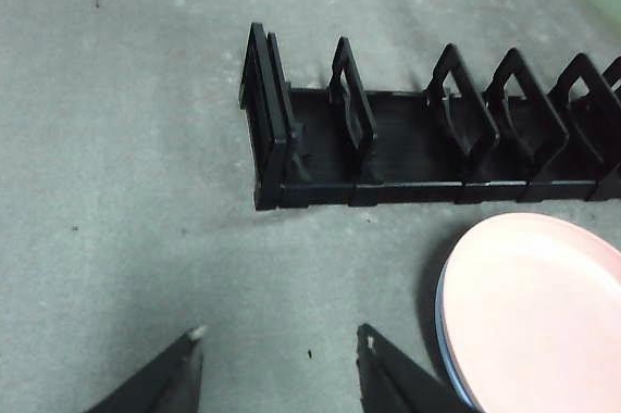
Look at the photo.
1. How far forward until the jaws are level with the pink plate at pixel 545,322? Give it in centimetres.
Around 21.0 cm to go.
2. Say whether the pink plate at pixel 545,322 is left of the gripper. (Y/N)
N
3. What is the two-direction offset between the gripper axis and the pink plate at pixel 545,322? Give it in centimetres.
It's 19.2 cm to the right and 12.4 cm down.
